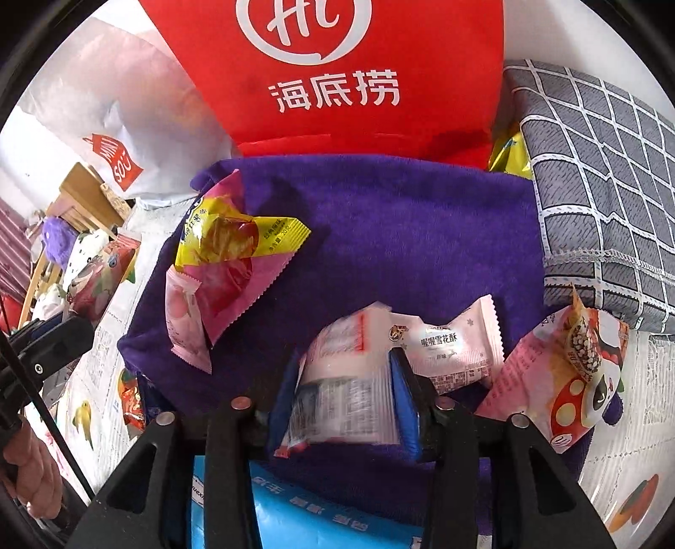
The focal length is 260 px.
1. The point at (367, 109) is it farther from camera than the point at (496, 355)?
Yes
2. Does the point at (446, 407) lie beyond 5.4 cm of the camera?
Yes
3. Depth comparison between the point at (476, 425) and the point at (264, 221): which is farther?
The point at (264, 221)
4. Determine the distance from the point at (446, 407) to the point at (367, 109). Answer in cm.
17.5 cm
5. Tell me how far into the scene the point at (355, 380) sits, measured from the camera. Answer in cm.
10.0 cm
